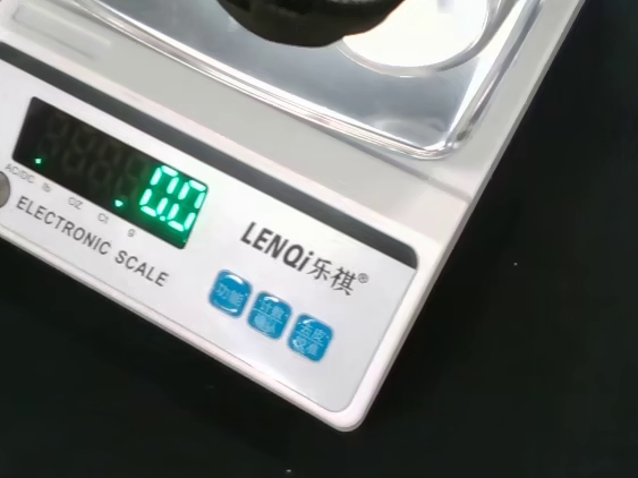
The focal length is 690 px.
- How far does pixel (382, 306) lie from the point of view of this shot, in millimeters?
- about 227 mm
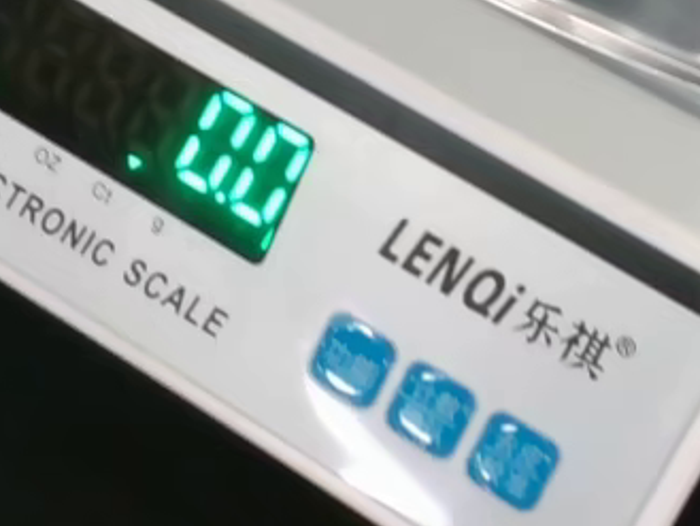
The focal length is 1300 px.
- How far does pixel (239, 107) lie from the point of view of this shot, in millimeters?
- about 228 mm
